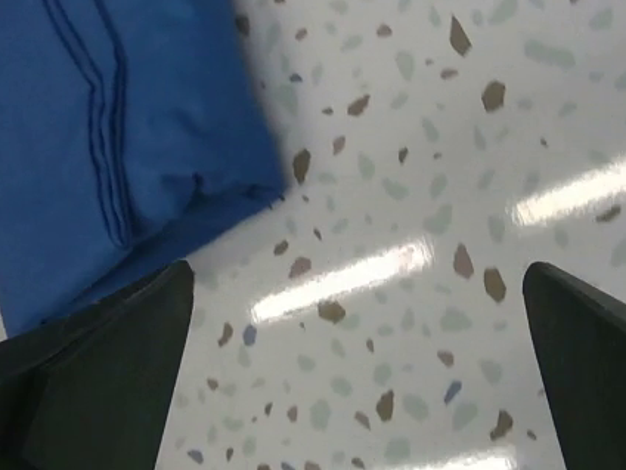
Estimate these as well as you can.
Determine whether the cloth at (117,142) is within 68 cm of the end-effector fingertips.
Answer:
Yes.
